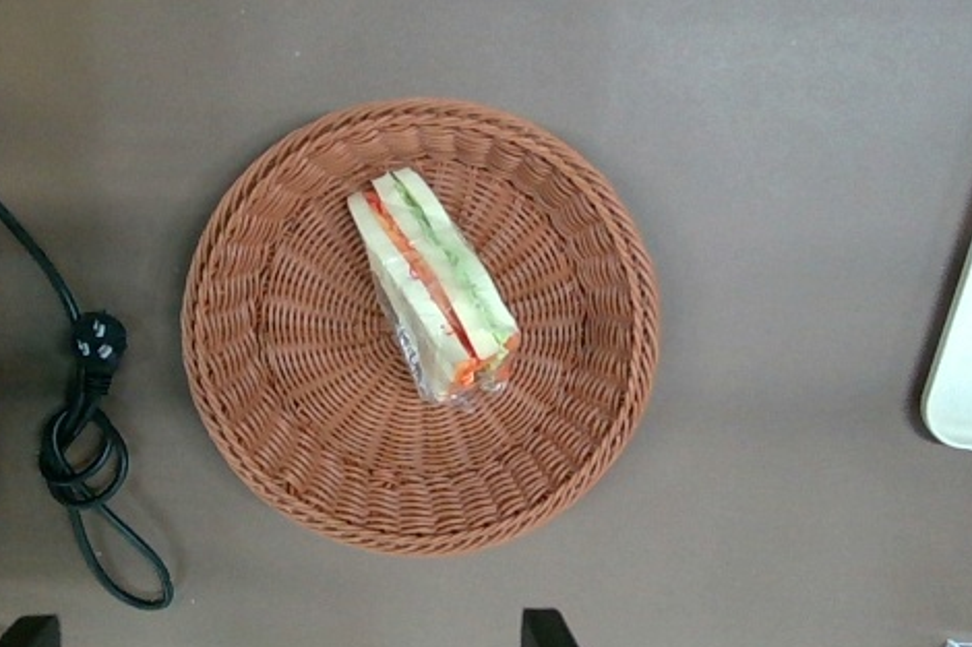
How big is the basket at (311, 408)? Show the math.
Real size ≈ 29.3 cm
Edges: (183, 327), (656, 327)
Size in the image = 656 − 183 = 473 px
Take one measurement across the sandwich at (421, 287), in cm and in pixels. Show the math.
Real size ≈ 6.2 cm
Edges: (385, 303), (481, 263)
Size in the image = √((481 − 385)² + (303 − 263)²) = 104 px
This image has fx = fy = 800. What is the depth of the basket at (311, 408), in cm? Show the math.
Distance = focal length × real size ÷ size in the image = 800 × 29.3 ÷ 473 = 49.6 cm
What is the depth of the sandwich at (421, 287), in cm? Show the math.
Distance = focal length × real size ÷ size in the image = 800 × 6.2 ÷ 104 = 47.7 cm
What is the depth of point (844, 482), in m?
0.573
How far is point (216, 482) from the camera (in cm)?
57.3
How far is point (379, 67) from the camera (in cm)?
51.5
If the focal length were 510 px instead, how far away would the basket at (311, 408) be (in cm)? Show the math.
Distance = focal length × real size ÷ size in the image = 510 × 29.3 ÷ 473 = 31.6 cm
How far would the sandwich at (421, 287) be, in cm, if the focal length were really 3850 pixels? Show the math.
Distance = focal length × real size ÷ size in the image = 3850 × 6.2 ÷ 104 = 229.5 cm
